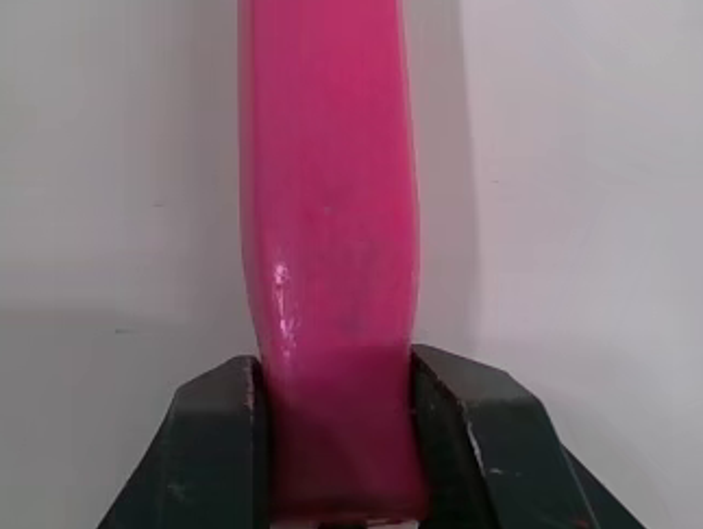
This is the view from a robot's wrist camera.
Q1. Length of the straight line joining the spot at x=181, y=466 and the spot at x=105, y=53 in centimeters?
A1. ~6.7 cm

Q2. Tell me the distance between the camera and the spot at x=105, y=53. Report lengths in centimeters.
A2. ~11.4 cm

Q3. Tell me how far into the scene the spot at x=466, y=140 sits, measured from the camera. Report lengths in centimeters.
A3. ~11.4 cm

Q4. So how far away from us is the spot at x=181, y=466 in this picture in centimeters?
A4. ~6.9 cm

Q5. I need to know: is the spot at x=575, y=190 over 7.8 cm from the camera?
A5. yes

Q6. Say how far the spot at x=466, y=140 is from the spot at x=242, y=168. Report lengths in centimeters.
A6. ~3.2 cm

